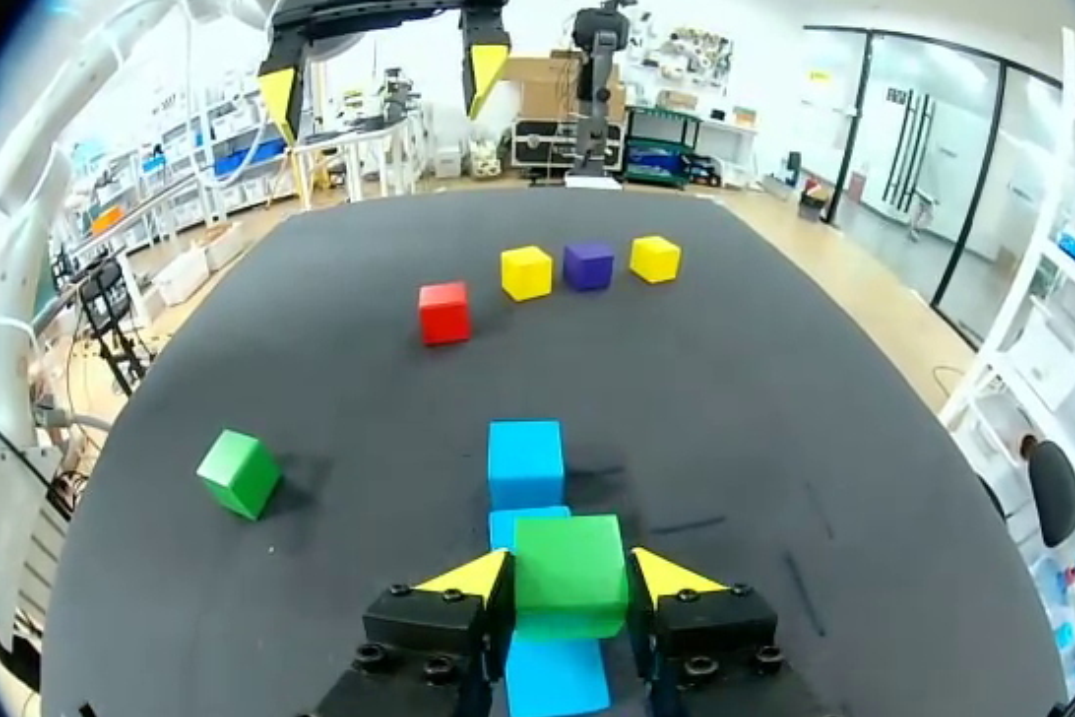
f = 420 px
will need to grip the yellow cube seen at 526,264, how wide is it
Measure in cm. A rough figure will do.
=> Maybe 4 cm.
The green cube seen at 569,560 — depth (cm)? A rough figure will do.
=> 11 cm, roughly.
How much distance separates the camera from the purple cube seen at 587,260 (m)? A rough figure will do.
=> 0.31 m, roughly.
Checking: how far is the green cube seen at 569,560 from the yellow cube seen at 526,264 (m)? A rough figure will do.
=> It's about 0.24 m.
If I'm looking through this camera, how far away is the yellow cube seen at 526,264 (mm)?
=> About 294 mm.
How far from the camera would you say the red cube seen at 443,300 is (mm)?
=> Depth: 249 mm.
